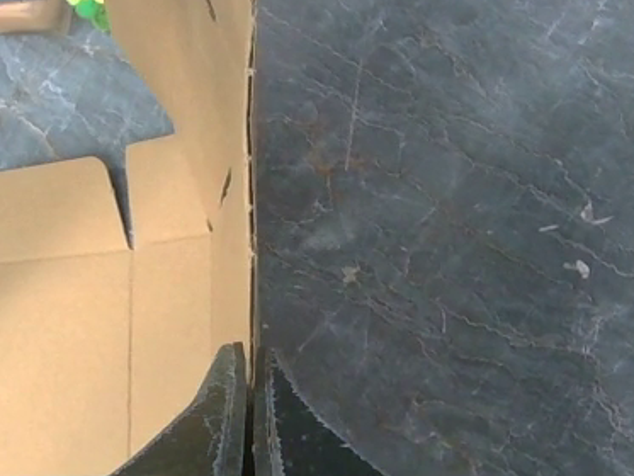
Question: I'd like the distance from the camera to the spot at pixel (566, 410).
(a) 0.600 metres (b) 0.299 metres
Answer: (b) 0.299 metres

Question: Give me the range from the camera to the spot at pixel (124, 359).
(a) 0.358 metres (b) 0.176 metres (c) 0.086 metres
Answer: (a) 0.358 metres

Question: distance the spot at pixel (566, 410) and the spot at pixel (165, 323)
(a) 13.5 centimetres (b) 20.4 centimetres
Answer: (b) 20.4 centimetres

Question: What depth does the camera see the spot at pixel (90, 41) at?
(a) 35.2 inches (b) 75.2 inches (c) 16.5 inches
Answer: (c) 16.5 inches

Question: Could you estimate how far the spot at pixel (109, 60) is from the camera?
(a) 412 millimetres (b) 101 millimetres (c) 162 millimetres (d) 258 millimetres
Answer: (a) 412 millimetres

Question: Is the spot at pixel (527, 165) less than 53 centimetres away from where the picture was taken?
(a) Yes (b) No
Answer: (a) Yes

